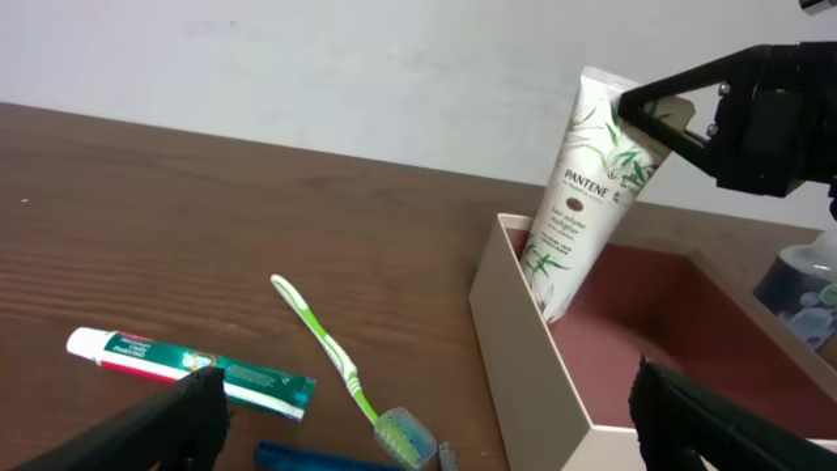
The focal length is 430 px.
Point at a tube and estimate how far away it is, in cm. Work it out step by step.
Pixel: (266, 387)
Opposite edges: (70, 335), (307, 400)
Apparent span = √((307 - 70)² + (400 - 335)²) = 246 px
True span ≈ 14.7 cm
Distance from the camera = focal length · true span / apparent span = 430 · 14.7 / 246 = 25.7 cm
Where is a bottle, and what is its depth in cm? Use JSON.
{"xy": [794, 289], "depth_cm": 38.0}
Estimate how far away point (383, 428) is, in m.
0.254
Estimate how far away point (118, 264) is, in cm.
33.5
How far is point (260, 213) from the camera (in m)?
0.437
